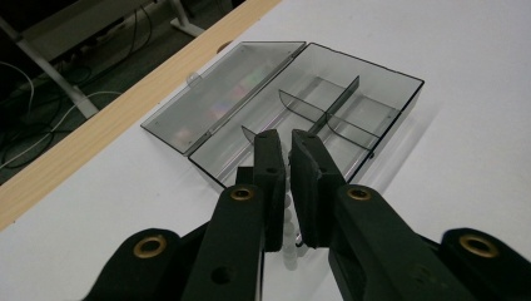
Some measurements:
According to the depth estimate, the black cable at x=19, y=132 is 1.28 metres from the camera.
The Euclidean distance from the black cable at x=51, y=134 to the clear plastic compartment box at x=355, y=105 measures 1.44 metres.
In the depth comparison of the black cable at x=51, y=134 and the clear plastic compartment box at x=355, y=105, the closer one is the clear plastic compartment box.
